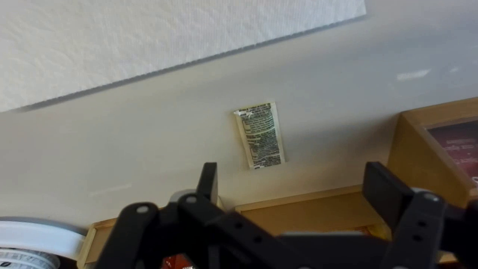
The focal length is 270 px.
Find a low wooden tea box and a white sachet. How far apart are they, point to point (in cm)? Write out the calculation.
Low wooden tea box: at (415, 160), depth ≈ 24.3 cm
White sachet: at (260, 136), depth ≈ 25.8 cm
Difference in the image plane ≈ 13.7 cm
Depth difference = 25.8 - 24.3 = 1.5 cm
Distance = √(difference in the image plane² + depth difference²) = √(13.7² + 1.5²) = 13.8 cm
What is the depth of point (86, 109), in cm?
22.7
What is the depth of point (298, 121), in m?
0.25
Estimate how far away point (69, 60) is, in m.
0.19
